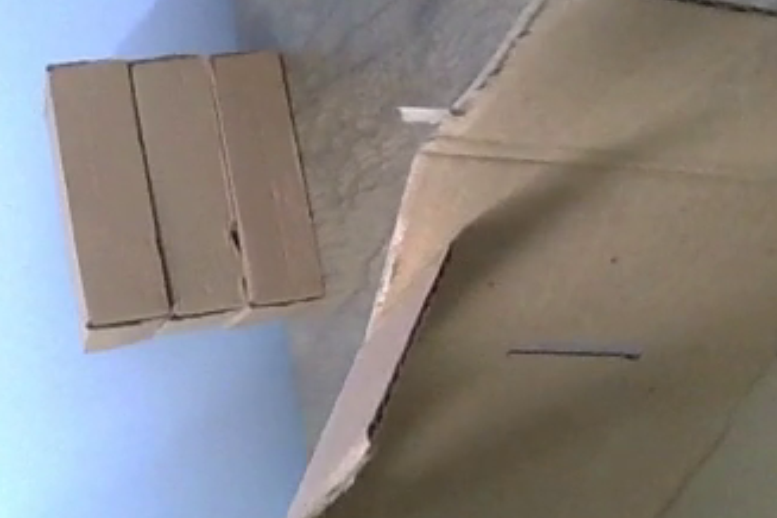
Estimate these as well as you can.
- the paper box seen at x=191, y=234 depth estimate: 62.2 centimetres
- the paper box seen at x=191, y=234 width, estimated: 15.7 centimetres
